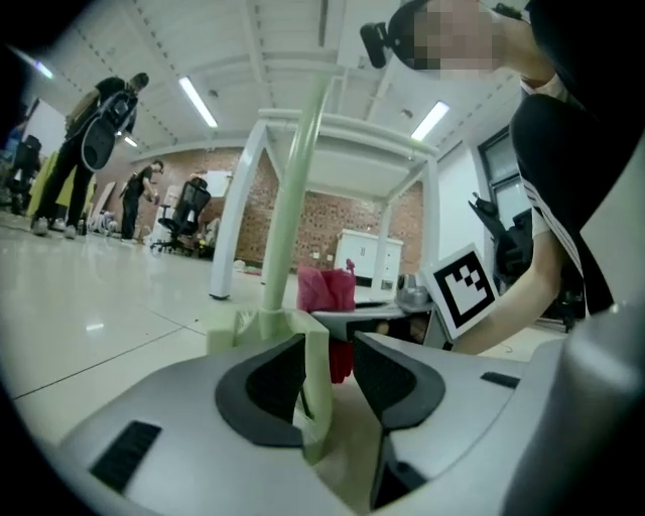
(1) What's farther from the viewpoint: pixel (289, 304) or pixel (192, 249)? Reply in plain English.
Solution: Pixel (192, 249) is deeper.
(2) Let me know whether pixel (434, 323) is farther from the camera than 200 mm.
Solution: no
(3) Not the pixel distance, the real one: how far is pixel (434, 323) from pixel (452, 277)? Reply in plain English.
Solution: Close to 43 mm.
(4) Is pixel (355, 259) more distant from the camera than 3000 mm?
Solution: no
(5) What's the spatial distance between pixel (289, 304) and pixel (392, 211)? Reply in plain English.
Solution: 2980 mm or so.
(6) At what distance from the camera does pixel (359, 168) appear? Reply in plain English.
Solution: It's roughly 675 mm from the lens.
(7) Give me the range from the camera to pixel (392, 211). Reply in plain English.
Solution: Close to 2924 mm.
